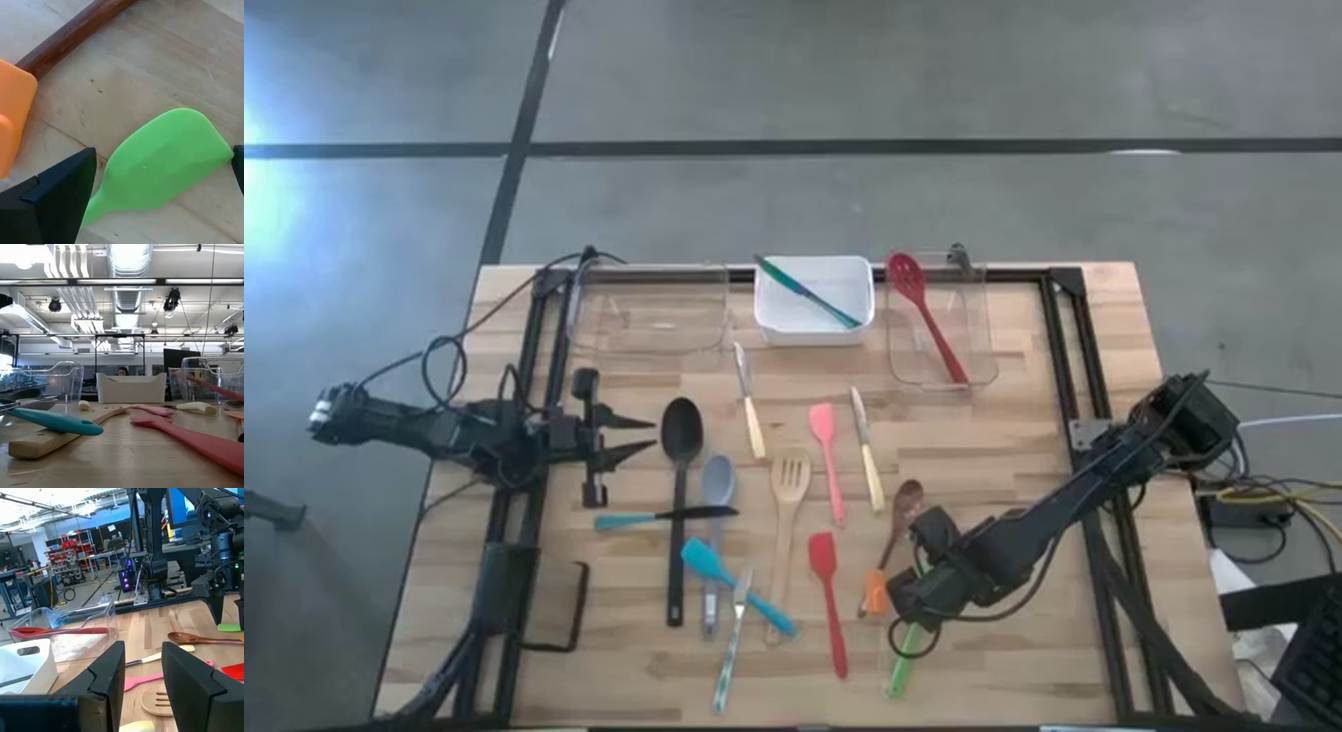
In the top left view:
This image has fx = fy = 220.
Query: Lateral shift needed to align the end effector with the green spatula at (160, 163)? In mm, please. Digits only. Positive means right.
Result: -5
